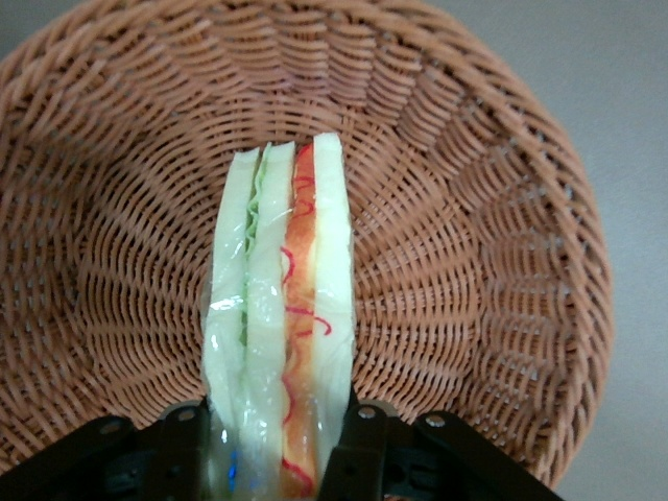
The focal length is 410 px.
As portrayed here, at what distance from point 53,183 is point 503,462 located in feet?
0.69

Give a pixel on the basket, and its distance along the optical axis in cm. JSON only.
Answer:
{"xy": [501, 262], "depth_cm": 18.9}

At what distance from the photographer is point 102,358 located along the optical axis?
22.3 cm

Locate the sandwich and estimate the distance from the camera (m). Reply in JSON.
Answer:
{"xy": [279, 312], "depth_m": 0.126}

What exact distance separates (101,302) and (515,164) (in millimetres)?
214

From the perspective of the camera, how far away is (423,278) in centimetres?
20.2

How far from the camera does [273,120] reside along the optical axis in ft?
0.62

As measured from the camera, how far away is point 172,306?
217 millimetres

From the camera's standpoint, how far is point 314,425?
0.12m

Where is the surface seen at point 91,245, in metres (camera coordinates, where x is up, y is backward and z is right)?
(0.005, -0.209, -0.128)

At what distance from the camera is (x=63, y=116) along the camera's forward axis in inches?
6.60

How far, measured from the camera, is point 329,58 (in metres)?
0.17

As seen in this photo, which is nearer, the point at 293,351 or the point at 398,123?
the point at 293,351

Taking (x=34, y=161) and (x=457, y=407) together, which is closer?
(x=34, y=161)

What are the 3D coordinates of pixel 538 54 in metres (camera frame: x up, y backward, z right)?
(0.099, -0.197, 0.099)

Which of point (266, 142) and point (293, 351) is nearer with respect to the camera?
point (293, 351)

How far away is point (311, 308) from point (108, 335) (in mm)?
154

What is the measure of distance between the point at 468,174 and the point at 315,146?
0.239 ft

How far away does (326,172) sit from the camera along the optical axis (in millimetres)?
146
